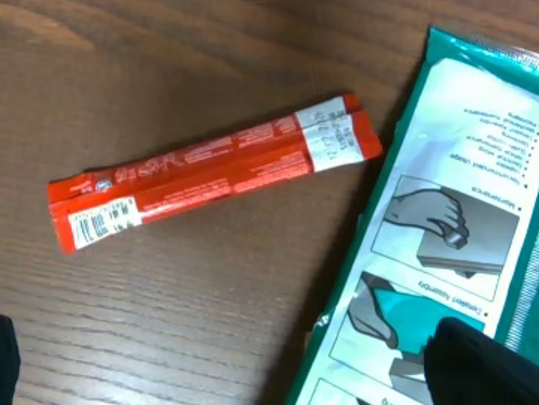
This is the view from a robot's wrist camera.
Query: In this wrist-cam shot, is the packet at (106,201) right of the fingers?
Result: No.
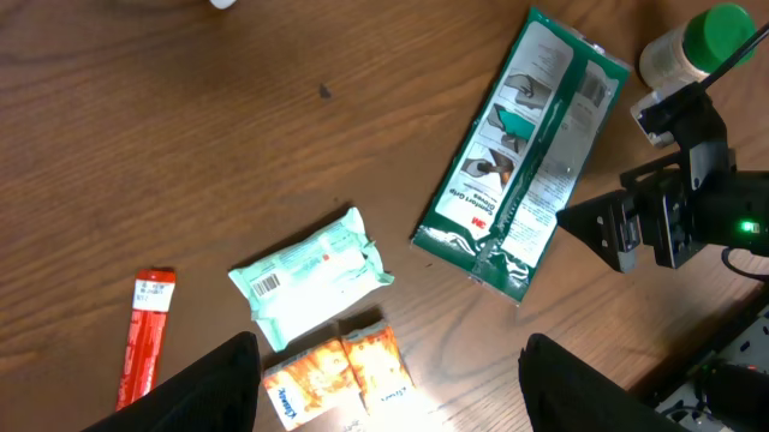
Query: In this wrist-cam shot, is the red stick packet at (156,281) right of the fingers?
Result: No.
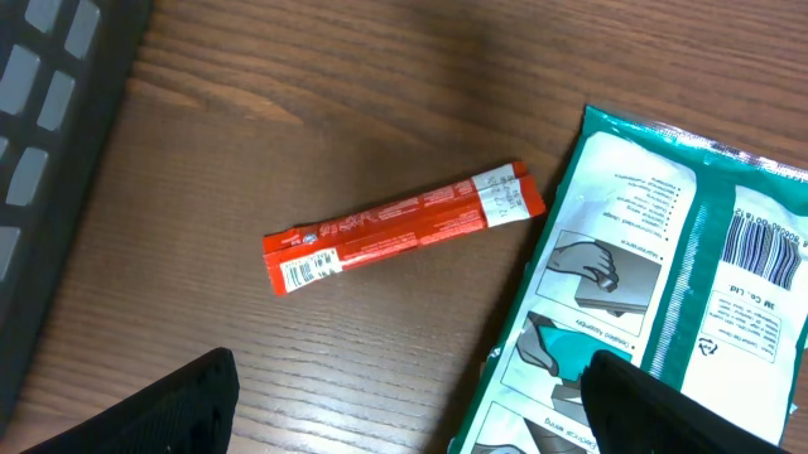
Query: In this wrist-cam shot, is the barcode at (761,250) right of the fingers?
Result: Yes.
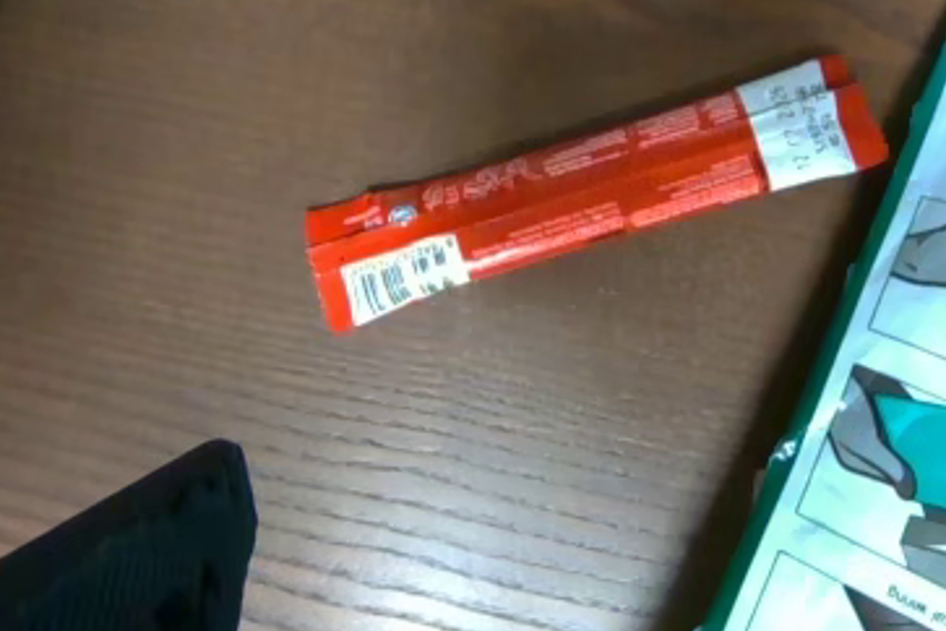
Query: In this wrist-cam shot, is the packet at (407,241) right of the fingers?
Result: No.
